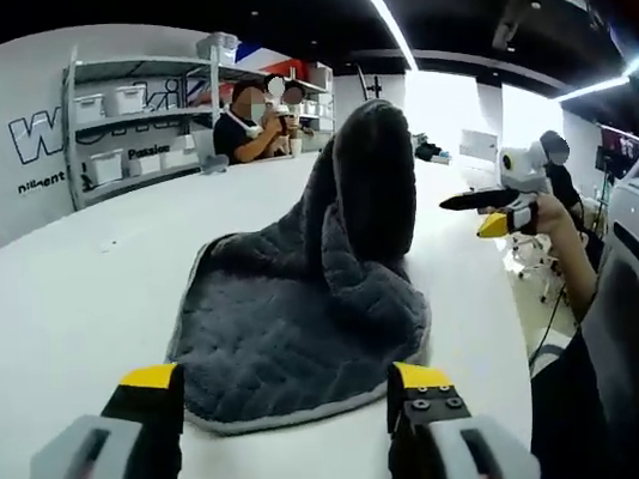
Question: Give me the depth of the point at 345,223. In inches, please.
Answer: Approximately 9 inches

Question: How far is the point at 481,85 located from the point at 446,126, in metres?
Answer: Approximately 1.52 metres

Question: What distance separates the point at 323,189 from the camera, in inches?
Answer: Approximately 9 inches

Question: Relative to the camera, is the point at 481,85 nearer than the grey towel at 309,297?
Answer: No

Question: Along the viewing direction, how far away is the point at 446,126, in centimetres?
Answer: Approximately 497 centimetres

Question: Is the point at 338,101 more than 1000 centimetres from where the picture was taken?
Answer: No

